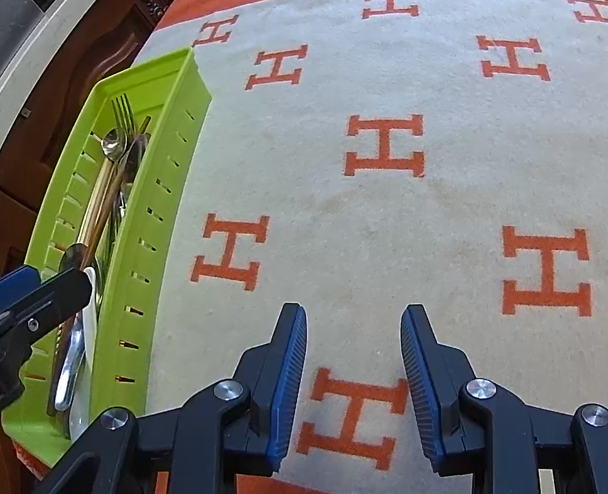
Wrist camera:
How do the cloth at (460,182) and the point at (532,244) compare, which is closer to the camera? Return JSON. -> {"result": "point at (532,244)"}
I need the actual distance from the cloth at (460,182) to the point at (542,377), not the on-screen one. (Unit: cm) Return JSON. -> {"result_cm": 11.0}
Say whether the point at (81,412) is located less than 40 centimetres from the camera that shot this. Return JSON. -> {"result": true}
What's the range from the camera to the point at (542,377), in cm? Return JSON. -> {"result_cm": 14.4}
